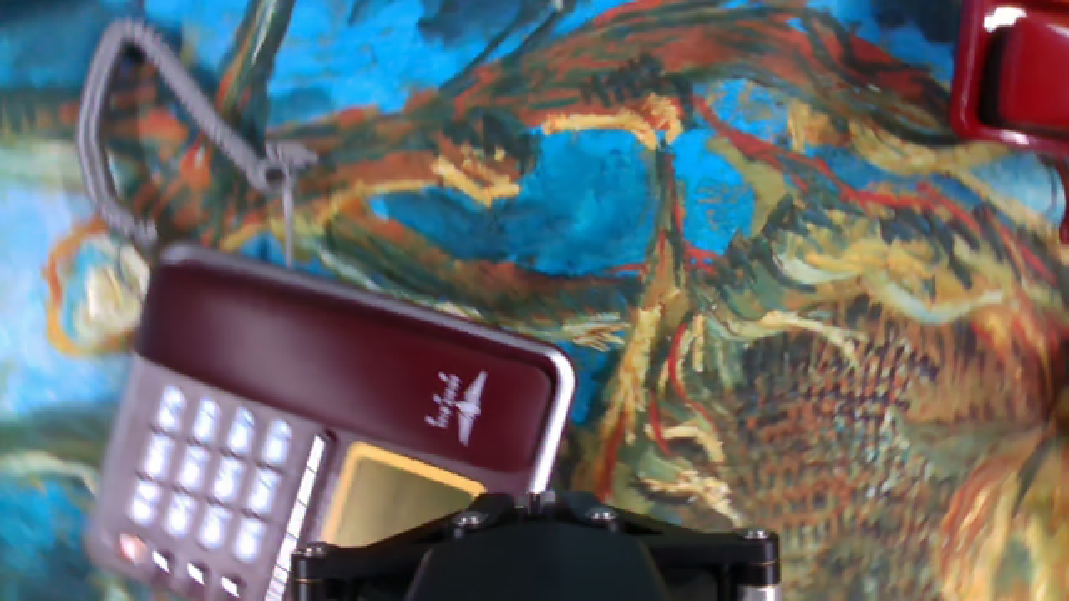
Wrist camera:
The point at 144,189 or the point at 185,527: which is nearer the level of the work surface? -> point at 144,189
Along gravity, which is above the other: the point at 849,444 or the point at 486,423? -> point at 486,423
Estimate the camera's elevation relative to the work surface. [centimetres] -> 39.4
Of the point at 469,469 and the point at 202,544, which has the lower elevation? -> point at 202,544
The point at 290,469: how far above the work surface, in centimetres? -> 4.3
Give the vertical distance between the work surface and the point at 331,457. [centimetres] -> 4.7
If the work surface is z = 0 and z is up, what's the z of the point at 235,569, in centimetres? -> 4.2
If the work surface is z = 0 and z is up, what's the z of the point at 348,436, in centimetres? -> 4.7
